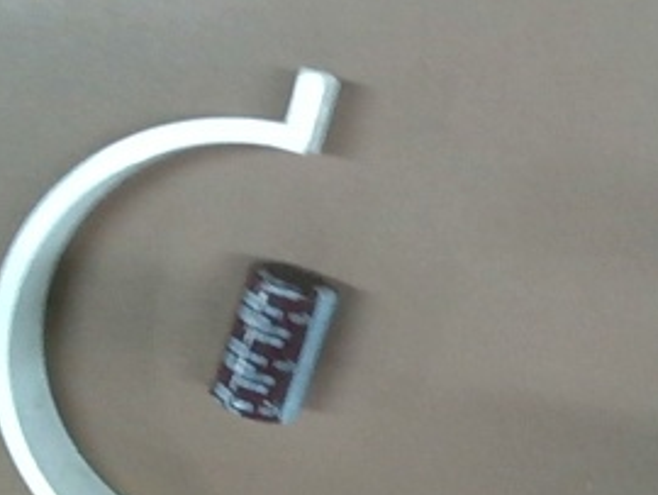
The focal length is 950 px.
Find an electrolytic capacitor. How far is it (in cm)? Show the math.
Pixel: (279, 345)
Edge pixels: (232, 330), (317, 358)
Apparent span = sqrt((317 - 232)^2 + (358 - 330)^2) = 89 px
Physical span ≈ 2.9 cm
Distance from the camera = focal length * physical span / apparent span = 950 * 2.9 / 89 = 31.0 cm
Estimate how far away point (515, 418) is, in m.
0.328
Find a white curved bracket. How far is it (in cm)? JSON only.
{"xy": [20, 364], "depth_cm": 31.9}
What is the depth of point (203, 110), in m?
0.316
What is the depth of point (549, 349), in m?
0.323
